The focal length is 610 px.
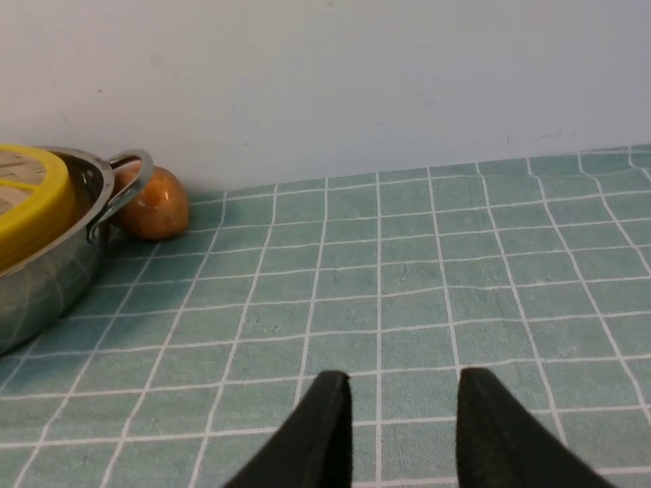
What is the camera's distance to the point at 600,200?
0.468 metres

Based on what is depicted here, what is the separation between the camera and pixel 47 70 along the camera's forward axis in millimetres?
557

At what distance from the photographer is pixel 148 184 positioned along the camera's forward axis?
515mm

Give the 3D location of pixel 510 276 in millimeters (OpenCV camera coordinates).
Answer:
(123, 21, 400)

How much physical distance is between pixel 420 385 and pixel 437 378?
0.011 meters

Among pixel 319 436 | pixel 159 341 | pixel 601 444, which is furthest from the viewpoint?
pixel 159 341

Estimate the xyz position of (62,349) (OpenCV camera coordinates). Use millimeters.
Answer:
(-174, 71, 429)

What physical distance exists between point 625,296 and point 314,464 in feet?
1.086

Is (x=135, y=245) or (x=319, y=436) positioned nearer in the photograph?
(x=319, y=436)

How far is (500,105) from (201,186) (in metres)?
0.288

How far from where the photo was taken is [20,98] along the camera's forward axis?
57.4 centimetres

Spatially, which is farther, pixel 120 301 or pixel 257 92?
pixel 257 92

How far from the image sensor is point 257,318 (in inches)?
16.49

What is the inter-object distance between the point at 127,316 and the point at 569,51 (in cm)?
40.2

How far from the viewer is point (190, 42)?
1.731 feet

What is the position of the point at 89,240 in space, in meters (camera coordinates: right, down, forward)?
(-0.160, -0.002, 0.437)

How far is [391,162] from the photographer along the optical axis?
0.568 metres

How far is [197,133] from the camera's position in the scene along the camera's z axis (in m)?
0.574

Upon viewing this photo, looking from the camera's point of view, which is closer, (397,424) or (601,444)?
(601,444)

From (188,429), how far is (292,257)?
0.180 metres

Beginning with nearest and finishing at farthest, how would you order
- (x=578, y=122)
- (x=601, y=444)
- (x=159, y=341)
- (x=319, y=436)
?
(x=319, y=436) → (x=601, y=444) → (x=159, y=341) → (x=578, y=122)

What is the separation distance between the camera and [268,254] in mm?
496

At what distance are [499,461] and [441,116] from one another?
48.5 centimetres
